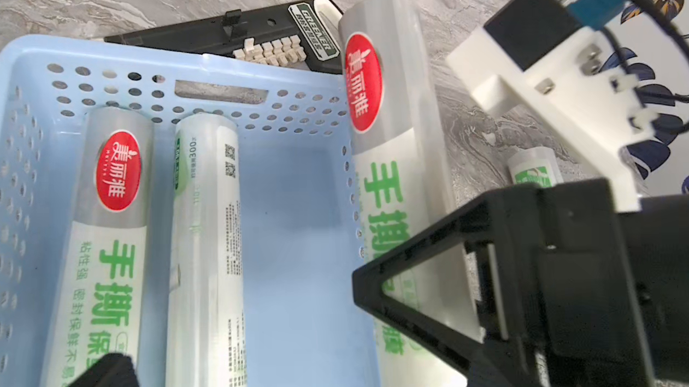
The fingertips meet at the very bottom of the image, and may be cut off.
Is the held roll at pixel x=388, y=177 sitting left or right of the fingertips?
right
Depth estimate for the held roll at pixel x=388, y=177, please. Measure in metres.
0.180 metres
